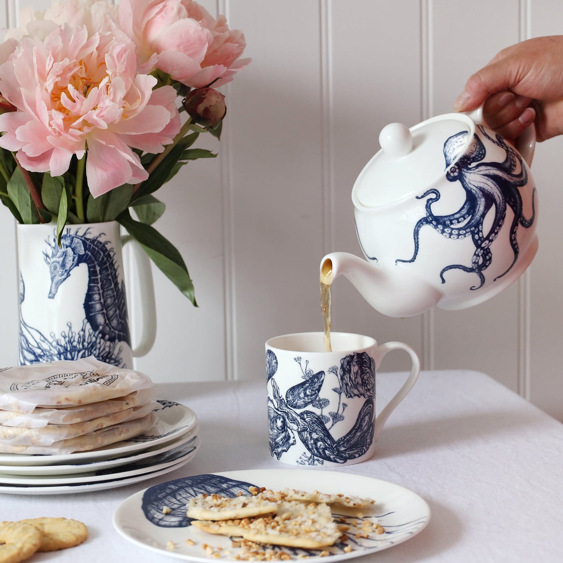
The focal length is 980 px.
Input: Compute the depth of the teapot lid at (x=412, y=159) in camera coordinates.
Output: Estimated at 0.763 m.
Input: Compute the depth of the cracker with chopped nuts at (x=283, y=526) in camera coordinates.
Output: Estimated at 0.622 m.
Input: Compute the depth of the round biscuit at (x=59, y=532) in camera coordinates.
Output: Estimated at 0.633 m.
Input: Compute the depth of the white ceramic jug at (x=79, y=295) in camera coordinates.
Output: Estimated at 0.845 m.
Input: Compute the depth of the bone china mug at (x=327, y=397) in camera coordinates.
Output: Estimated at 0.748 m.
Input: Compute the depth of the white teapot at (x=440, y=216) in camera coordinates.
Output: Estimated at 0.742 m.
